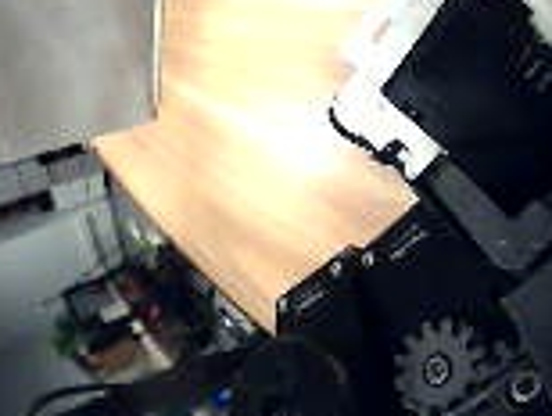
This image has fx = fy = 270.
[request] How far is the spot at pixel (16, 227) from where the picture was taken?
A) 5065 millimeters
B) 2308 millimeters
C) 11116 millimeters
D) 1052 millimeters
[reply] B)
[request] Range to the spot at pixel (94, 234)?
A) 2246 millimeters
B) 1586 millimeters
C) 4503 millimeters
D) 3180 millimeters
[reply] D)
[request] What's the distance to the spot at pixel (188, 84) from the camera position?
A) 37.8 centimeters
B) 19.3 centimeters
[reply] B)
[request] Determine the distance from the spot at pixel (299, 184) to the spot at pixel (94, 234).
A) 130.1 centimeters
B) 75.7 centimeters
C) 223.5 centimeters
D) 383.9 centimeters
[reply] D)
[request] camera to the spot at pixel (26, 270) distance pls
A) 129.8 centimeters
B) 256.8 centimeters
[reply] B)
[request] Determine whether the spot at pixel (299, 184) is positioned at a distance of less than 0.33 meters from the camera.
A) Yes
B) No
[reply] A)
